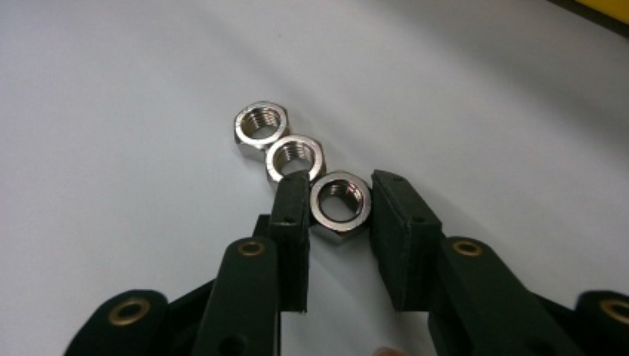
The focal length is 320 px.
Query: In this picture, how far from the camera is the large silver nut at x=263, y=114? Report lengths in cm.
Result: 12.8 centimetres
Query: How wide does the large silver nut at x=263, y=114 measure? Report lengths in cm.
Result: 2.3 centimetres
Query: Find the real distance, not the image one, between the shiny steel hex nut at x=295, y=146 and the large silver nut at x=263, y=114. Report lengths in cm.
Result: 2.2 centimetres
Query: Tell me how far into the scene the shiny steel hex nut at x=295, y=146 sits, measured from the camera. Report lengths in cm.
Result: 11.8 centimetres
